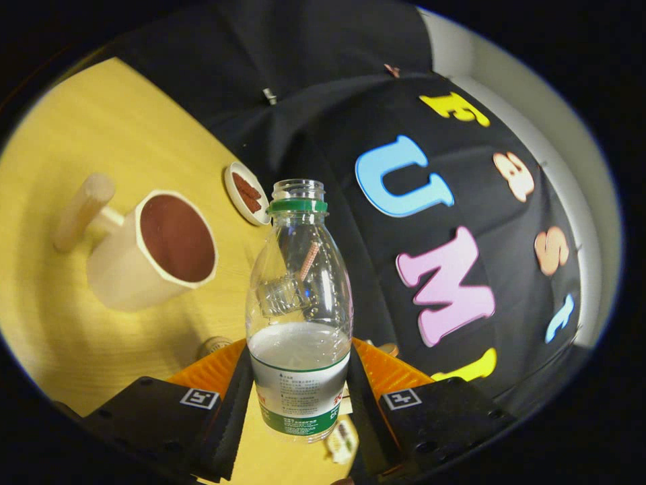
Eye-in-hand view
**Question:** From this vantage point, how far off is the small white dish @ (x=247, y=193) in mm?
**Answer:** 578 millimetres

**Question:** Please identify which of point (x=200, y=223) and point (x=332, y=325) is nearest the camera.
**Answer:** point (x=332, y=325)

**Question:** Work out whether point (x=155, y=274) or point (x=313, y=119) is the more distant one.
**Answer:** point (x=313, y=119)

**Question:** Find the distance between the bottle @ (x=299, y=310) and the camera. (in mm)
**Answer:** 96 millimetres

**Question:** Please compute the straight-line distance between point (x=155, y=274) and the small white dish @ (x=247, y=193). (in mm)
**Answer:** 522 millimetres

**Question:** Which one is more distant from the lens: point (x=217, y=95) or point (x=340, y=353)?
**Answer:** point (x=217, y=95)

